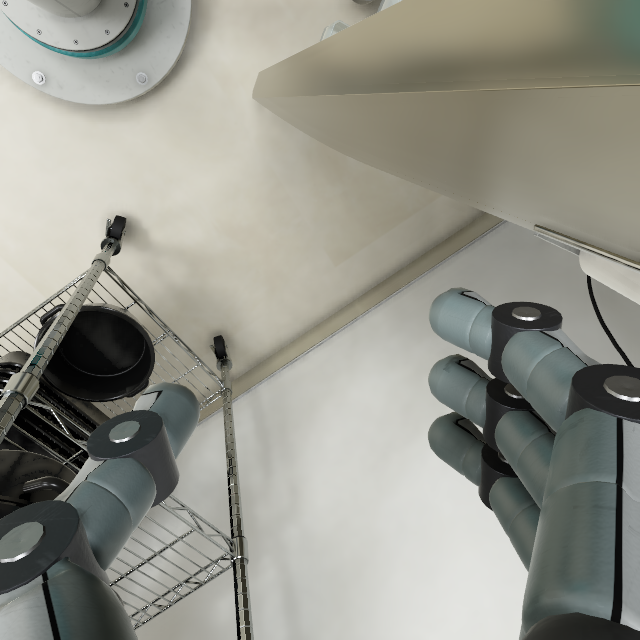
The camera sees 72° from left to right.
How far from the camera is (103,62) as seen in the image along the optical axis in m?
0.990

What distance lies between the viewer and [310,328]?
4.795 ft

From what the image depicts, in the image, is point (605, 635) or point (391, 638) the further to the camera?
point (391, 638)

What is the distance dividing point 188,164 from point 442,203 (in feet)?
2.486

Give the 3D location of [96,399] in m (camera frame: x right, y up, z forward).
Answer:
(-0.525, -0.187, 1.039)

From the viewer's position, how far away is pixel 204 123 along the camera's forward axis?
3.705ft

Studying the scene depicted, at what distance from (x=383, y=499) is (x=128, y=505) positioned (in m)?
0.848

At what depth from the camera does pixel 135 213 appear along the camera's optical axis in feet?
3.887

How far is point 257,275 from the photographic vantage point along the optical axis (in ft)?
4.394

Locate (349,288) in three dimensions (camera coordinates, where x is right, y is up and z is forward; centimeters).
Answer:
(9.5, 10.2, 143.0)

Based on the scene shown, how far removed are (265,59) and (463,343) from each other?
47.37 inches

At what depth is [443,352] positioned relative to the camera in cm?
107.1

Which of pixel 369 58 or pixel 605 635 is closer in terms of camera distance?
pixel 605 635

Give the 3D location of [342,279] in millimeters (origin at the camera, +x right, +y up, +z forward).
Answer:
(72, 129, 1410)

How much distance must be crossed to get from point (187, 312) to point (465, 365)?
1303 mm

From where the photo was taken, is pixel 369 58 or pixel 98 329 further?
pixel 98 329

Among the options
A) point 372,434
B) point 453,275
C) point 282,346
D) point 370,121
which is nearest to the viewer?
point 370,121

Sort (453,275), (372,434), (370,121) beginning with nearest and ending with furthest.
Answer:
(370,121)
(372,434)
(453,275)

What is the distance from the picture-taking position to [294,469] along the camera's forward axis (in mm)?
1045

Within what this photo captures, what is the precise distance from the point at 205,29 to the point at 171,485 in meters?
1.210

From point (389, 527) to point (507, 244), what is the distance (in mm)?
845

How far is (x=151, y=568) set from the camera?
1.052 metres

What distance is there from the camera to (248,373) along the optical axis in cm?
146.3
